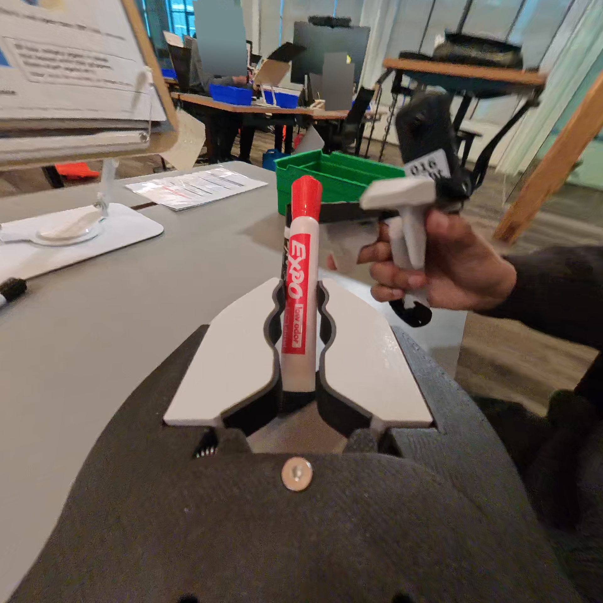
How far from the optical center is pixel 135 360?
0.242 m

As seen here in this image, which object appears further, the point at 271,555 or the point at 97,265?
the point at 97,265

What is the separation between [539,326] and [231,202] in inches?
22.04

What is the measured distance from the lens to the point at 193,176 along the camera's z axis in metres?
0.663

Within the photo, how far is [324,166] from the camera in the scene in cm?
63.1

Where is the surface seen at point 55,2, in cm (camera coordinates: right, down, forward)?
(-25.3, -30.8, 26.1)

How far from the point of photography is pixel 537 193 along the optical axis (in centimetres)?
212.7

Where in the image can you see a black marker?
[284, 248]

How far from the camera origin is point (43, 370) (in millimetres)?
223

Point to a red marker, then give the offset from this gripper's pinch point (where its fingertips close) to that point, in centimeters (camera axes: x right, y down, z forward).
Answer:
[301, 270], offset (0.2, -0.7, -1.2)

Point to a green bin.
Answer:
[336, 176]

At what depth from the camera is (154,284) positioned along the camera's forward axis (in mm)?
326

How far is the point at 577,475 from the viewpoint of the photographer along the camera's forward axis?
202 millimetres

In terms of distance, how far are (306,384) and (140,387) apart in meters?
0.073

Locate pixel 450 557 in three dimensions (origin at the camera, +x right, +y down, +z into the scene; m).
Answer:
(0.024, 0.041, 0.040)

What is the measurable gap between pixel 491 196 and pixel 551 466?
15.182ft

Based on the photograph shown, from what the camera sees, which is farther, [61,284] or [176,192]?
[176,192]

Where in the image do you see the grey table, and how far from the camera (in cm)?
[114, 326], 26.8 cm

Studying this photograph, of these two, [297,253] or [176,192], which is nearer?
[297,253]

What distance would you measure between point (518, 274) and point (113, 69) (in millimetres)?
505

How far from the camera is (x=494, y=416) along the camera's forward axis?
1.017 feet
